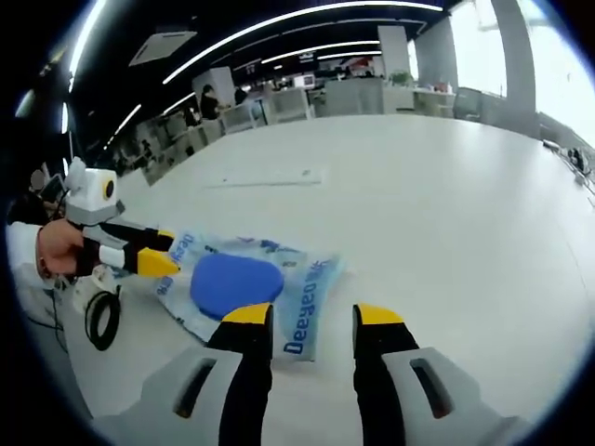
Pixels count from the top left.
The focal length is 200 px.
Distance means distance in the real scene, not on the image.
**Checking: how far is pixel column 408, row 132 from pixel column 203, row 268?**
about 588 millimeters

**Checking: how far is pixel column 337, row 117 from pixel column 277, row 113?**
about 1887 millimeters

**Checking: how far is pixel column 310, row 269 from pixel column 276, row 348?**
about 75 millimeters

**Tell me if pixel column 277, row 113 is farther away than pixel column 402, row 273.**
yes

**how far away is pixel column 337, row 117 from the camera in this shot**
about 760 millimeters

